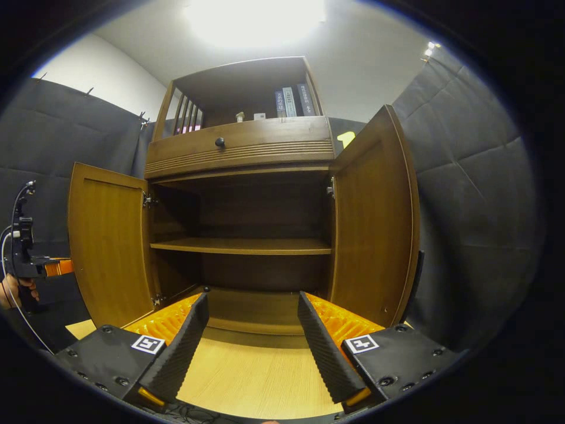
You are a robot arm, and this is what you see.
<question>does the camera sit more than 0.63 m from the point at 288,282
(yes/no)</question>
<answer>Yes</answer>
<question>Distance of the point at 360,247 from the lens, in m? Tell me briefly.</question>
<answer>0.297 m from the camera.</answer>
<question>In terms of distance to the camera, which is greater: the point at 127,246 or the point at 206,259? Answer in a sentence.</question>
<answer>The point at 206,259 is more distant.</answer>
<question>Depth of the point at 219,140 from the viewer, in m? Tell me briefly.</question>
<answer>Looks like 0.445 m.</answer>
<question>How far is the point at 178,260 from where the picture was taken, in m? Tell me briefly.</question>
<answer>About 0.615 m.</answer>
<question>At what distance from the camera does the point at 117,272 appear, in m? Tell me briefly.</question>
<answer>Around 0.316 m.</answer>
